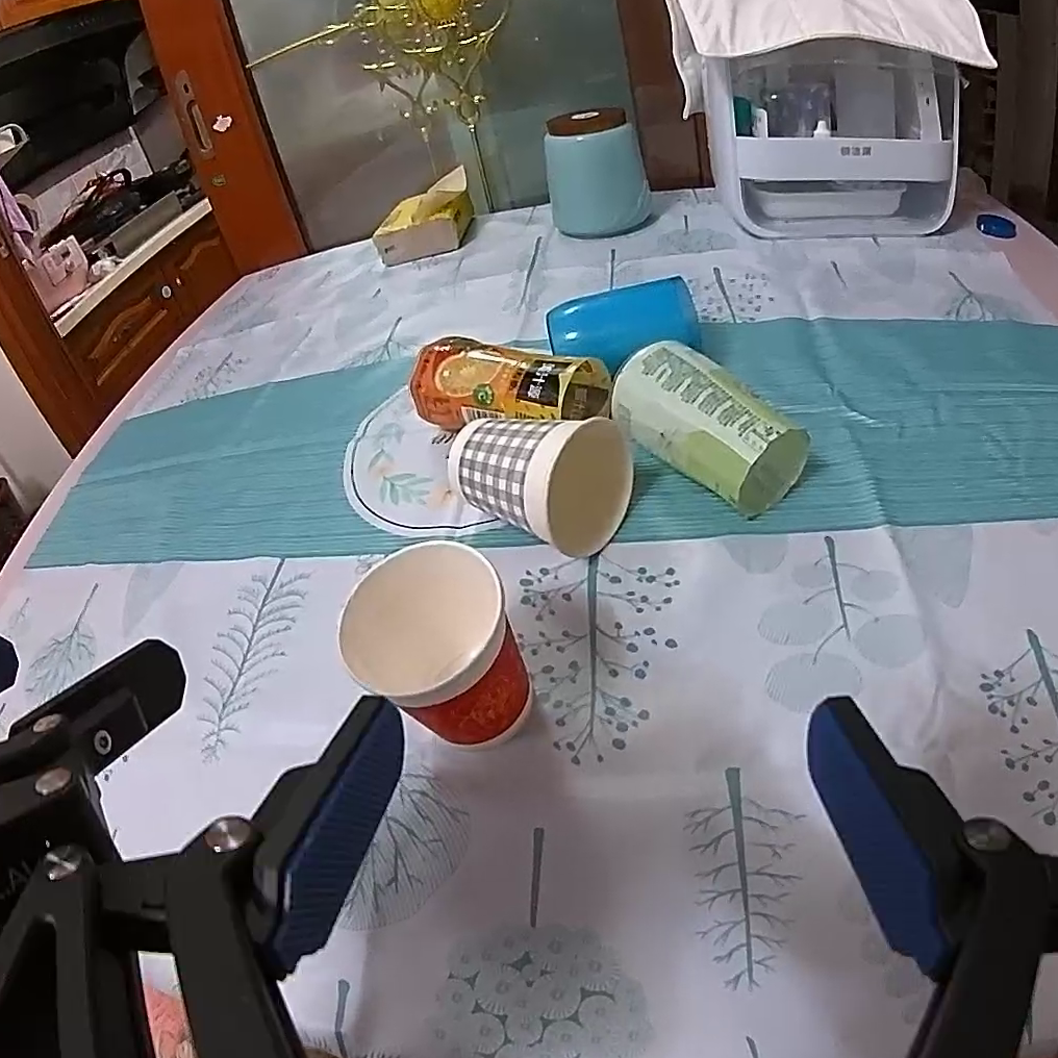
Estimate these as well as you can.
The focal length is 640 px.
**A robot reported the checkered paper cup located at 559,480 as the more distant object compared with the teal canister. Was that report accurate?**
no

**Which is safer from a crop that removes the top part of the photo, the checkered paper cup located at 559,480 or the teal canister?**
the checkered paper cup

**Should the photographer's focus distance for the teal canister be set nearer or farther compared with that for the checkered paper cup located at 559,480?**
farther

